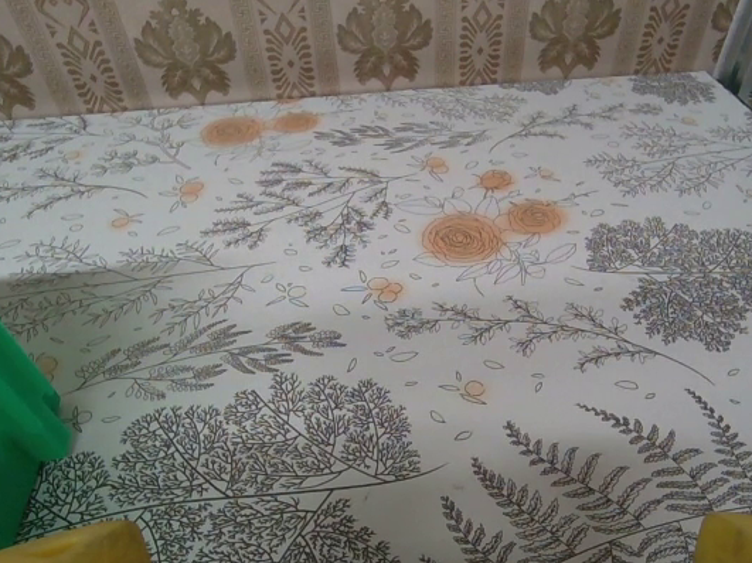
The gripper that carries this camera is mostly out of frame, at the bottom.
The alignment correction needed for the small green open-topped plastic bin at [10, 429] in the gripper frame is 126 mm to the left and 27 mm down.
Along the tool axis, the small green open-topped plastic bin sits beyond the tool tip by 73 mm.
